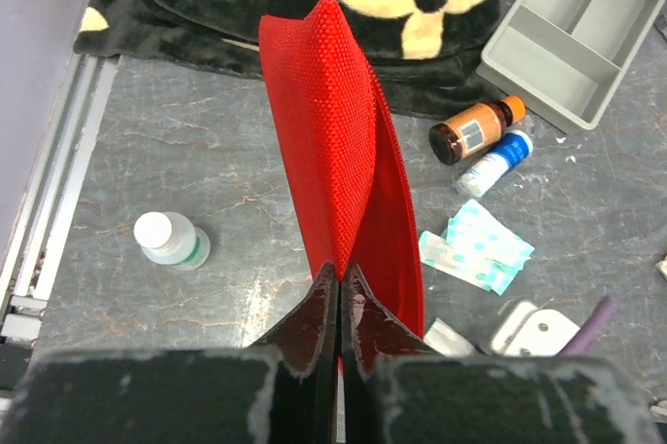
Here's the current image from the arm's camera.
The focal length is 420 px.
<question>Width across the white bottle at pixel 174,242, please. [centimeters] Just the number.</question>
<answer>4.5</answer>
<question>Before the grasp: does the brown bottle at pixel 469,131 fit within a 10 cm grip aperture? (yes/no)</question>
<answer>Yes</answer>
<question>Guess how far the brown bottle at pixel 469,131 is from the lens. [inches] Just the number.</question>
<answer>16.5</answer>
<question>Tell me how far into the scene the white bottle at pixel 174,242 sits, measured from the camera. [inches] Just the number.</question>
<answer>13.3</answer>
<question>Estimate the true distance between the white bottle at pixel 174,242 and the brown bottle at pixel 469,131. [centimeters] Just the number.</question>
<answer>29.4</answer>
